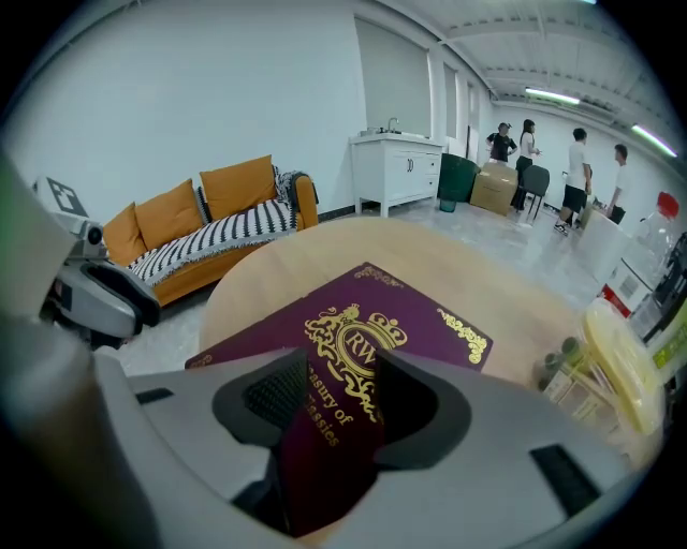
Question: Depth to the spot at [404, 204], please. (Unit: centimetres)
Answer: 202 cm

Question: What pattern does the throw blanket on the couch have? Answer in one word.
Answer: Striped

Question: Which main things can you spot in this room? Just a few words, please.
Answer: Book, table, sofa, sink cabinet, bin, cardboard box, people

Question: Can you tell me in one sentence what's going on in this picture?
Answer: A robot gripper is held over a dark purple book with gold decoration on a round wooden table, in a bright room with a sofa and a few people standing in the background.

